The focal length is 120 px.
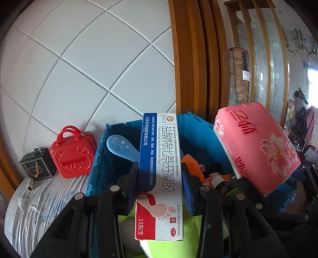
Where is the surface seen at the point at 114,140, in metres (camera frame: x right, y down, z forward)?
(-0.101, 0.015, 0.268)

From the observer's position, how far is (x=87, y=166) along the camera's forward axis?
55.0 cm

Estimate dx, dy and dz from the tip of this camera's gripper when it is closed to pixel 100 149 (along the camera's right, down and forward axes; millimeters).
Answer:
(-151, 6, 162)

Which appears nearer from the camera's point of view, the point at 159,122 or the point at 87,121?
the point at 159,122

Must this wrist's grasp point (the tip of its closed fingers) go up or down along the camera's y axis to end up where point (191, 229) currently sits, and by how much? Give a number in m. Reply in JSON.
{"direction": "down", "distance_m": 0.059}

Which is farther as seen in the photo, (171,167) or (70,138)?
(70,138)

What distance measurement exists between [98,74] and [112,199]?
694 mm

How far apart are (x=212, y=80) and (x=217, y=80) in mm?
53

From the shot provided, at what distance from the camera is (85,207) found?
5.6 centimetres

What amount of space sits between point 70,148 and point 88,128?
0.637 ft

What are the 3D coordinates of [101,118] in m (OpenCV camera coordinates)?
(-0.337, -0.090, 0.666)

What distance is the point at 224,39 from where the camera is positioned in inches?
24.73

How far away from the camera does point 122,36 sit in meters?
0.52

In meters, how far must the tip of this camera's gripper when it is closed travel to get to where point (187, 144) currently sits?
0.46

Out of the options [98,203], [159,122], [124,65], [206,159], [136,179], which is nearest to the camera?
[98,203]

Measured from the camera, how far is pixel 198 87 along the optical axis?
0.70 metres

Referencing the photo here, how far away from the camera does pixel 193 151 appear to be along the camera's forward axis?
52.6cm

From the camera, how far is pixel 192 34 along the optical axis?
1.830ft

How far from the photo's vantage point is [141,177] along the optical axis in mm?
92

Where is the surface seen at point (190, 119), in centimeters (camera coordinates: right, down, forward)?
(14.1, -6.5, 52.4)

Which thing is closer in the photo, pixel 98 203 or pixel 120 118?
pixel 98 203

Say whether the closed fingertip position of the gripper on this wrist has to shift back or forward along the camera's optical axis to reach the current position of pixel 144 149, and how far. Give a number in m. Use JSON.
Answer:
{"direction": "back", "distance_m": 0.028}

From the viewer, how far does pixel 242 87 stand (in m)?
0.85

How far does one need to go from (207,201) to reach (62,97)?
774 mm

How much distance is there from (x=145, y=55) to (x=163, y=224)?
781 mm

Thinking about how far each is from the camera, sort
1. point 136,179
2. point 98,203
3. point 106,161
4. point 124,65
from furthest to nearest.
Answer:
1. point 124,65
2. point 106,161
3. point 136,179
4. point 98,203

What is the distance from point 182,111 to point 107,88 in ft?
1.57
